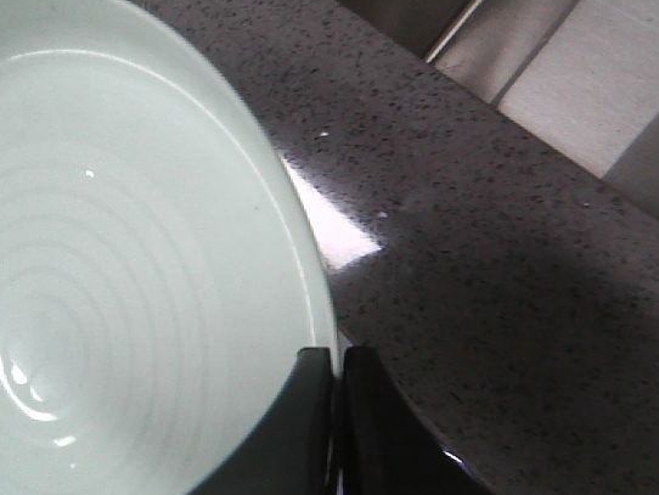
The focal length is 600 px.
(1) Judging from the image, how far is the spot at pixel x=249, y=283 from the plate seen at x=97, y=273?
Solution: 4.0 cm
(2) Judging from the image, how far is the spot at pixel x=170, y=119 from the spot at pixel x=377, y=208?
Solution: 13.1 cm
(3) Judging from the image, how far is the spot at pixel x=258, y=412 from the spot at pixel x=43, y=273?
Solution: 6.6 cm
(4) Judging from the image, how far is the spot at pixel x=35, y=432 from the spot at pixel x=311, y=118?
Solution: 18.0 cm
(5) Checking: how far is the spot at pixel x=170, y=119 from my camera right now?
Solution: 13.8 cm
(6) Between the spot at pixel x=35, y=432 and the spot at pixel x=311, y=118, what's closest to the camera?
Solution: The spot at pixel x=35, y=432
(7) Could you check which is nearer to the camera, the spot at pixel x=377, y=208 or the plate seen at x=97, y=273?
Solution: The plate seen at x=97, y=273
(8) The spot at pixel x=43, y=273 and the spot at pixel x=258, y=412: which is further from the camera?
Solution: The spot at pixel x=43, y=273
